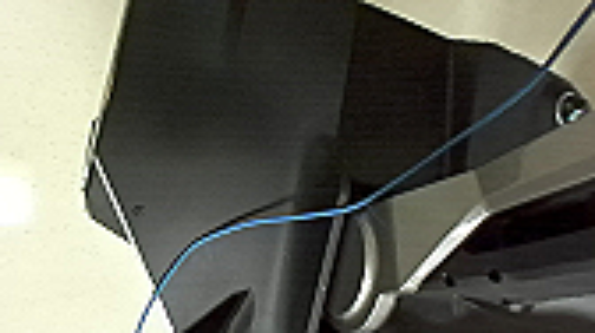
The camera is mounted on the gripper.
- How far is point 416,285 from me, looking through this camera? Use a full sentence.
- From the lens, point 416,285 is about 24.0 cm away.
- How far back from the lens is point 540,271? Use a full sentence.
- In this image, the depth of point 540,271 is roughly 17.2 cm.
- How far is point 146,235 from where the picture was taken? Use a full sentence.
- Point 146,235 sits 28.6 cm from the camera.
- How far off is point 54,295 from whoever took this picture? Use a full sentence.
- The camera is separated from point 54,295 by 56.2 cm.
